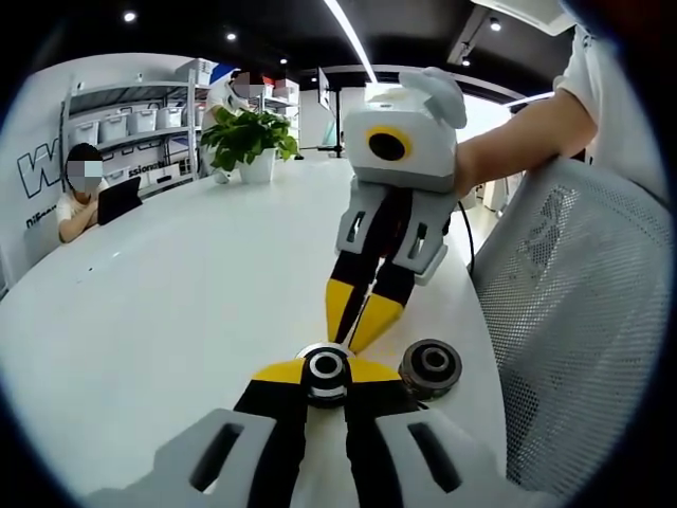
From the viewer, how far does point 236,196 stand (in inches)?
23.35

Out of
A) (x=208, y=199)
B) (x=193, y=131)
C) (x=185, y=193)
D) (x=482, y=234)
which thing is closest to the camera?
(x=208, y=199)

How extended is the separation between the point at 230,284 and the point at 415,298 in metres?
0.194

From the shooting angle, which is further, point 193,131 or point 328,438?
point 193,131

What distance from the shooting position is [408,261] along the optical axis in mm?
145

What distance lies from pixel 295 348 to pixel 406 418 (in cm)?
11.4

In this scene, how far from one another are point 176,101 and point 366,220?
3365 mm

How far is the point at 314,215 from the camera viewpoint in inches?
16.58

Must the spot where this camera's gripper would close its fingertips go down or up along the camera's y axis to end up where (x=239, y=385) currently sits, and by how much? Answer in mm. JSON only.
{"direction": "down", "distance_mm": 29}

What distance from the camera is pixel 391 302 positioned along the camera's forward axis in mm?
142

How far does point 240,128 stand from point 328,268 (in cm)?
63.8

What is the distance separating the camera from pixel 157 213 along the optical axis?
0.508 meters

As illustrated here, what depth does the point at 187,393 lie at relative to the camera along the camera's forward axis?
0.109 metres

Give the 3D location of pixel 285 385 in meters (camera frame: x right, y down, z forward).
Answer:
(-0.021, 0.055, 0.082)

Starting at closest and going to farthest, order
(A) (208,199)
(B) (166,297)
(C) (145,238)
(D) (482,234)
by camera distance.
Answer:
(B) (166,297), (C) (145,238), (A) (208,199), (D) (482,234)

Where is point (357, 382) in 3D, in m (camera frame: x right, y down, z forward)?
(0.010, 0.053, 0.083)

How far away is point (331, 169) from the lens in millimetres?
1034

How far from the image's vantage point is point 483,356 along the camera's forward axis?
0.139 meters

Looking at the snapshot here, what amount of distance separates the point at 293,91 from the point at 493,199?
4.546 metres

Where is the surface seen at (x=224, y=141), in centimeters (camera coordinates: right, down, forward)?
(-38.1, -40.2, 63.8)

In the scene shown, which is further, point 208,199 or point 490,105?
point 490,105

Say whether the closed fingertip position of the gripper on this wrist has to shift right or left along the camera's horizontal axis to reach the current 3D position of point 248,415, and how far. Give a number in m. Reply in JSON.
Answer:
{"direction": "left", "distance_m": 0.032}

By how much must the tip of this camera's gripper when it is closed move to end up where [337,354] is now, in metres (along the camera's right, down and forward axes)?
(-0.001, 0.004, 0.019)

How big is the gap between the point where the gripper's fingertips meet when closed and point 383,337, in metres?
0.063

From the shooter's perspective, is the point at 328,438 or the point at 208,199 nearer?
the point at 328,438

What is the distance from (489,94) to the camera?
337.1 cm

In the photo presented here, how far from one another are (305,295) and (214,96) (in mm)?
1559
